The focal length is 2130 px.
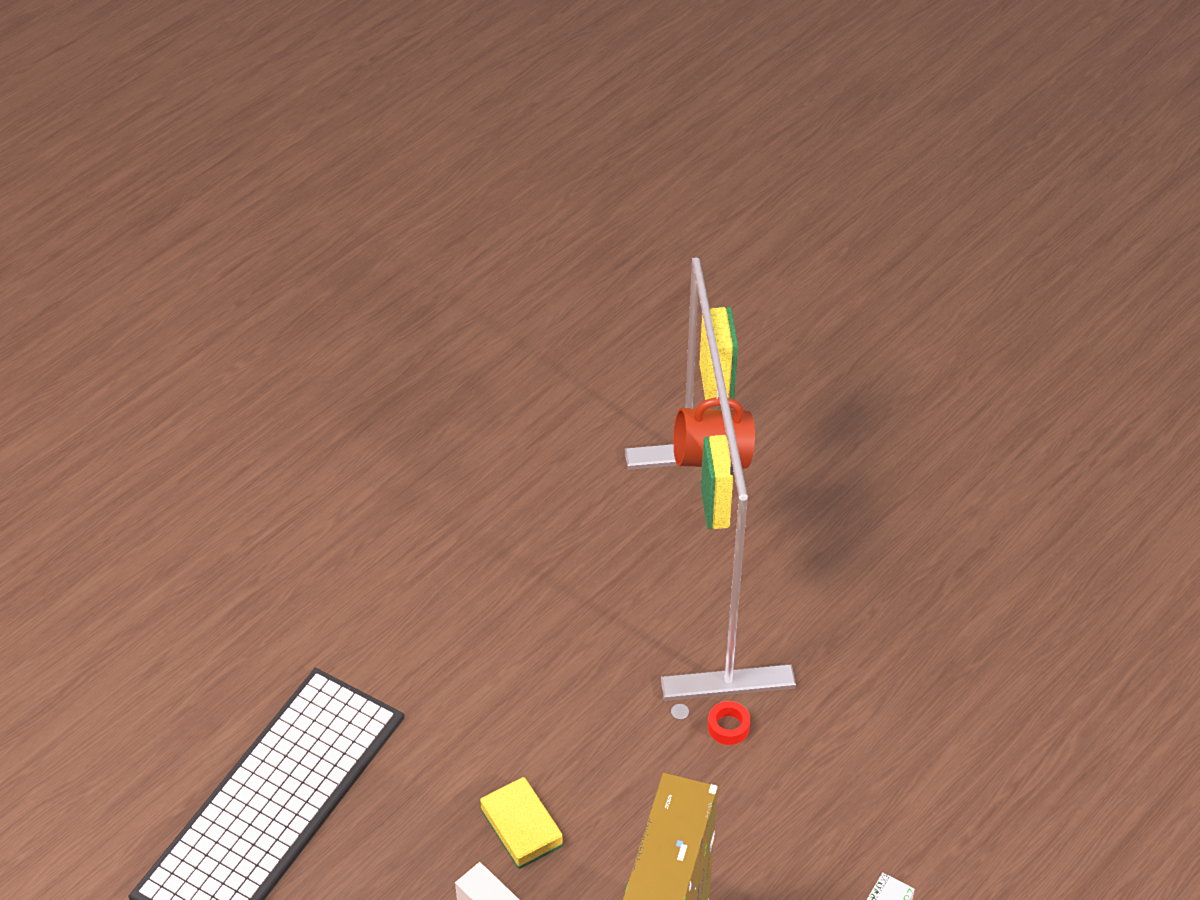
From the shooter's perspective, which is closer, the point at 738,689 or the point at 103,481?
the point at 738,689

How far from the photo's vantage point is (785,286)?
3.013m

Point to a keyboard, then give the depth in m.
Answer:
[274, 796], 2.462 m

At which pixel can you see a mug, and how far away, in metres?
(709, 426), 2.470 metres

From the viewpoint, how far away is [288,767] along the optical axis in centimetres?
248.7

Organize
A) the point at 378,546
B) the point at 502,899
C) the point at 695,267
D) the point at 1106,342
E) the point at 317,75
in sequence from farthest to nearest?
the point at 317,75 > the point at 1106,342 > the point at 378,546 > the point at 695,267 > the point at 502,899

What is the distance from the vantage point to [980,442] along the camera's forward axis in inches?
111.31

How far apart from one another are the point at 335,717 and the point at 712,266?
35.54 inches

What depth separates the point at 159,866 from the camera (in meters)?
2.407

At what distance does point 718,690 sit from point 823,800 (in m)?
0.187

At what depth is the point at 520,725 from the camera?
2.544m

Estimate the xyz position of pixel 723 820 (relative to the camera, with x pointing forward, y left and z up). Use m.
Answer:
(2.460, -0.142, -0.427)

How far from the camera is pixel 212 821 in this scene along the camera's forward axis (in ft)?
8.018

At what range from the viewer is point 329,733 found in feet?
8.256

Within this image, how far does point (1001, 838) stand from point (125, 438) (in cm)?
124.5

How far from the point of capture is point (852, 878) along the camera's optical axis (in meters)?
2.412

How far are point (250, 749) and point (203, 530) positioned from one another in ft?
1.150

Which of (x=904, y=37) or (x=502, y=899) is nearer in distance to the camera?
(x=502, y=899)

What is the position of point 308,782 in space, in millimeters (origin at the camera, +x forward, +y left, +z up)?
(2474, 338, -386)
